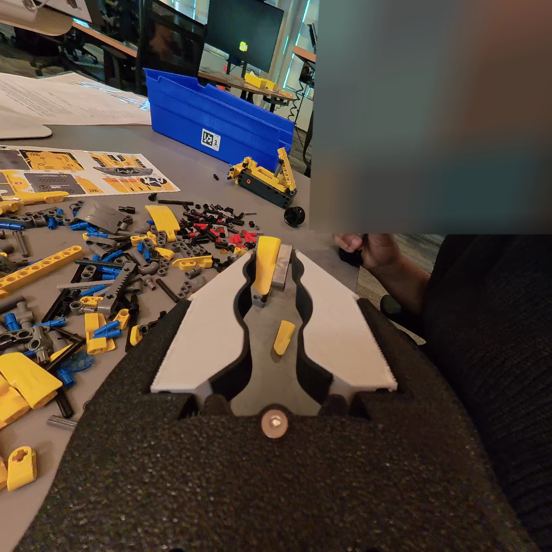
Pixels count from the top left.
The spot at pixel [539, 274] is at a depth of 5.9 in.
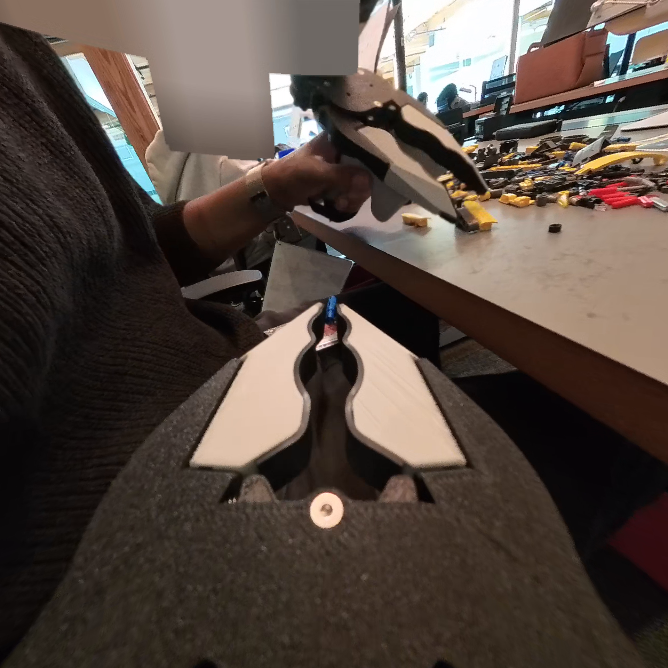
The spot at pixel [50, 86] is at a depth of 6.7 in.
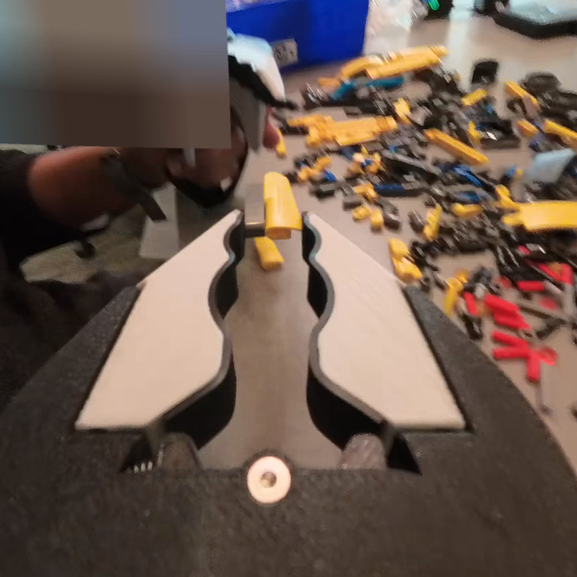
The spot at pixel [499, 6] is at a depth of 24.1 in.
